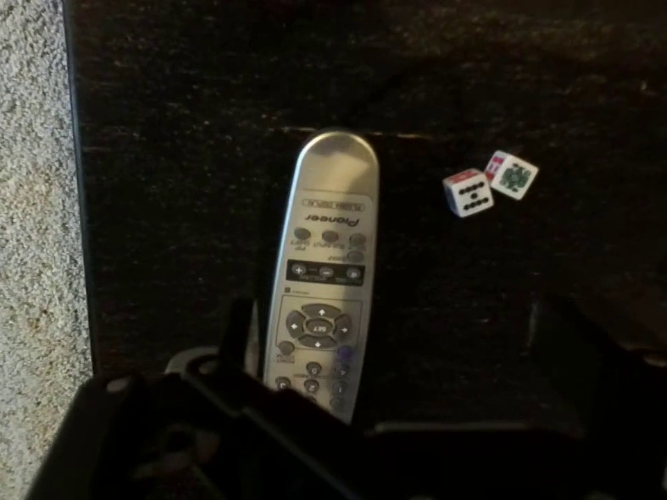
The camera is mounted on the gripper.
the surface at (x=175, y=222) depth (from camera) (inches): 9.4
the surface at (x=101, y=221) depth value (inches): 9.3
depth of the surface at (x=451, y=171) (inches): 9.6
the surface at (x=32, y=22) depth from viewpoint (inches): 22.2
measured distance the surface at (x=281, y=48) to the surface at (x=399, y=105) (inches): 2.3
